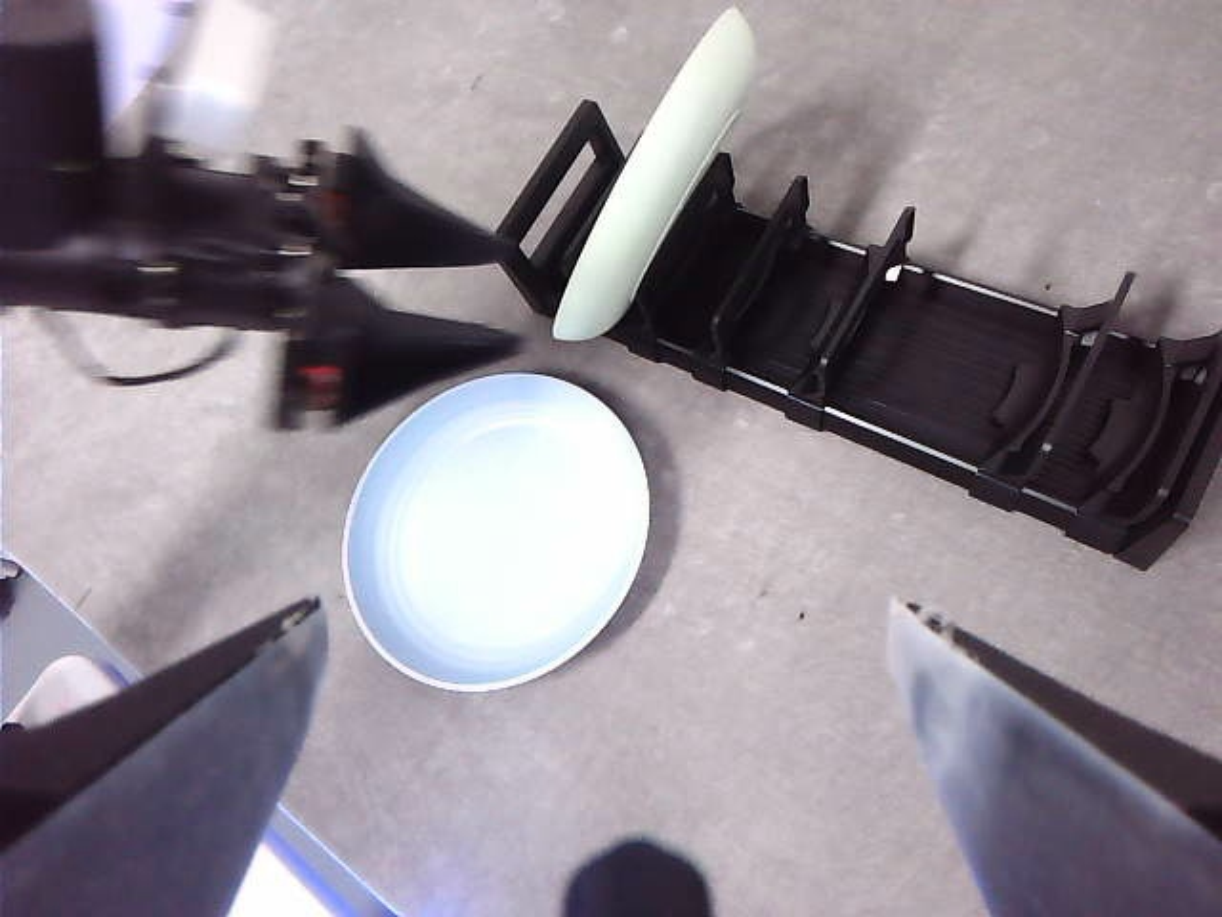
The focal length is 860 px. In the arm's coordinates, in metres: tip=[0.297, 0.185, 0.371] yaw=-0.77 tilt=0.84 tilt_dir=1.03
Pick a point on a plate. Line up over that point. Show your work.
Plate: at (499, 526)
Where the gripper would land: (792, 794)
Offset right in the picture ≈ -0.170 m
Offset up in the picture ≈ 0.160 m
Picture right, in the arm's axes = (cos(yaw), sin(yaw)) = (cos(-0.77), sin(-0.77)) = (0.718, -0.696)
Picture up, in the arm's axes = (-sin(yaw), cos(yaw)) = (0.696, 0.718)
Move = offset right × picture right + offset up × picture up = -0.170 × (0.718, -0.696) + 0.160 × (0.696, 0.718) = (-0.011, 0.233) m
New position = tip + move = (0.297, 0.185) + (-0.011, 0.233) = (0.286, 0.418) m
Length of the move = √((-0.011)² + 0.233²) = 0.233 m
Lined up before moving (within 0.02 m)? 0.233 ≥ 0.02, so no
